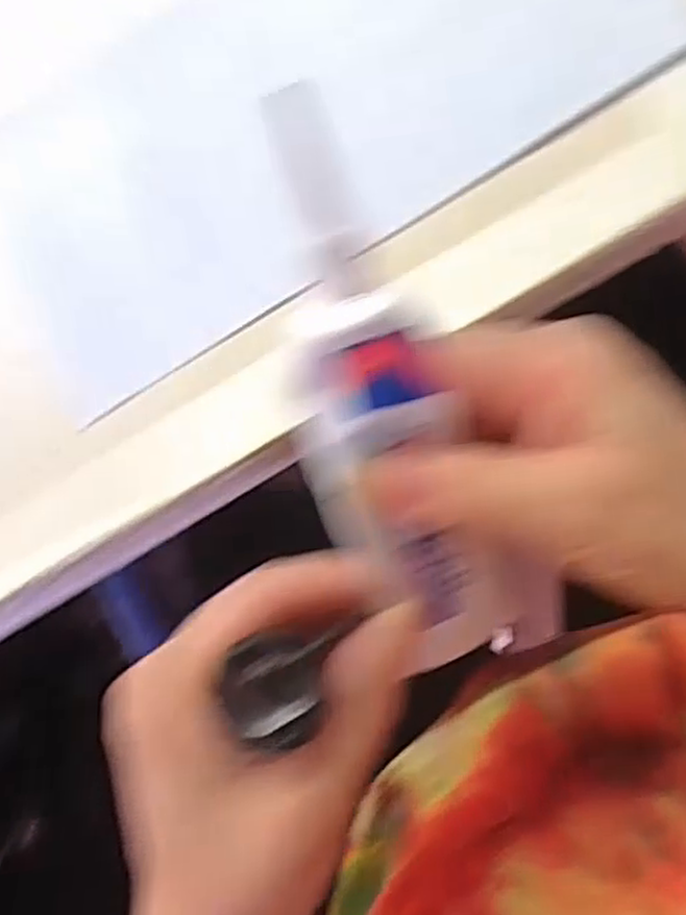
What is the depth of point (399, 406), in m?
0.186
